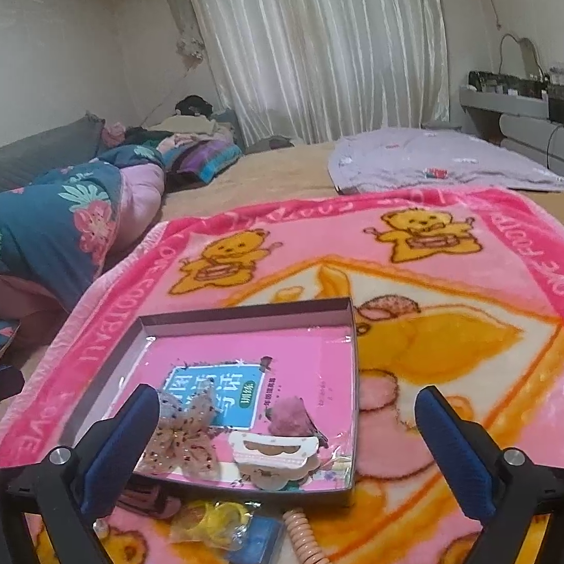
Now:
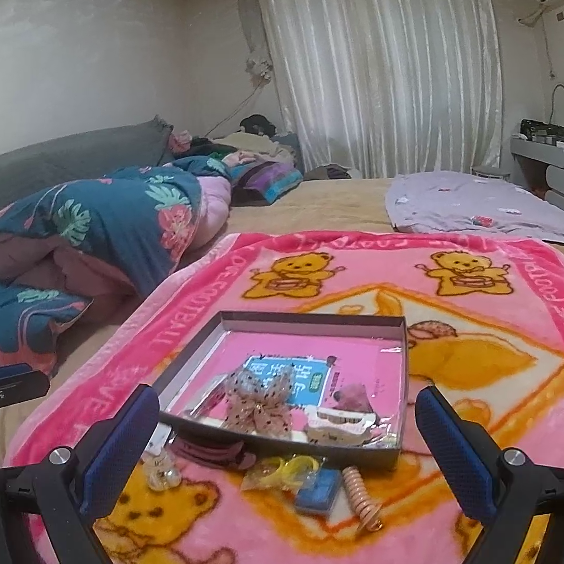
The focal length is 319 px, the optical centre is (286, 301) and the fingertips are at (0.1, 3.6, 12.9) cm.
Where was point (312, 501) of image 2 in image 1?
[245, 561]
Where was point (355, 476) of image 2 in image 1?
[300, 522]
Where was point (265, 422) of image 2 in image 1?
[184, 458]
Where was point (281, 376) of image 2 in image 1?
[201, 395]
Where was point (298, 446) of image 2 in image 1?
[221, 491]
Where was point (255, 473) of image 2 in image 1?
[182, 521]
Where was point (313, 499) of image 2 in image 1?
[245, 559]
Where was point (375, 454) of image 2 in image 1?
[316, 497]
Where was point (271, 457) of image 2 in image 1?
[198, 501]
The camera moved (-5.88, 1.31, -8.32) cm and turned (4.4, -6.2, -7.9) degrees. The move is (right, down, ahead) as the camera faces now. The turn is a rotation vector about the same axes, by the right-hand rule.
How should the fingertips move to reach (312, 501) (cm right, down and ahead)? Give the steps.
Same point in image 1: (245, 561)
Lens distortion: too large to triangulate
Depth by eye ≈ 23.3 cm
Right of the camera ≈ 2.3 cm
Down from the camera ≈ 17.1 cm
Offset = (right, down, depth) - fingertips = (2.3, 17.1, 23.3) - (0.1, 3.6, 12.9) = (2.2, 13.5, 10.4) cm
Would closing now pinch that exact spot? no
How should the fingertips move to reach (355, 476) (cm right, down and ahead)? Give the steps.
Same point in image 1: (300, 522)
Lens distortion: too large to triangulate
Depth by eye ≈ 26.0 cm
Right of the camera ≈ 6.4 cm
Down from the camera ≈ 16.4 cm
Offset = (right, down, depth) - fingertips = (6.4, 16.4, 26.0) - (0.1, 3.6, 12.9) = (6.3, 12.8, 13.1) cm
Would closing now pinch that exact spot? no
